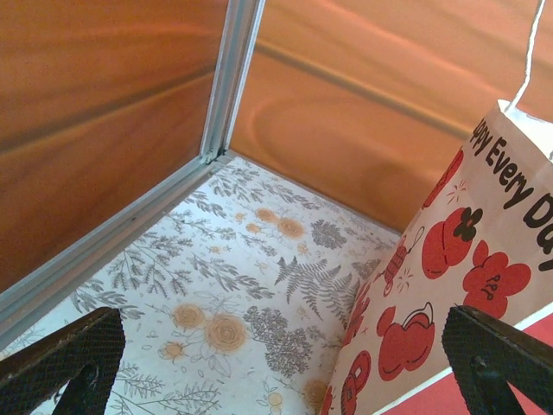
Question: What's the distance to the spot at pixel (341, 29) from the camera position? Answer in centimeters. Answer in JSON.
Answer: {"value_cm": 48.5}

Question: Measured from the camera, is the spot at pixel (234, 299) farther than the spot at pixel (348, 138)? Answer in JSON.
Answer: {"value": false}

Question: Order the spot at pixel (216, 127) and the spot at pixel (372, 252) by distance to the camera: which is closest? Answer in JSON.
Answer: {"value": "spot at pixel (372, 252)"}

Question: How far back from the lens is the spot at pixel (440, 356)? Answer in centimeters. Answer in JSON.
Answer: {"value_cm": 16.6}

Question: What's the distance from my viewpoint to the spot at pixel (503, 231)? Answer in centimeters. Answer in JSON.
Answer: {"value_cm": 15.9}

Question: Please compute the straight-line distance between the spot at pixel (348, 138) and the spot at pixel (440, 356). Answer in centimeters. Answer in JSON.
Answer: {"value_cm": 44.0}

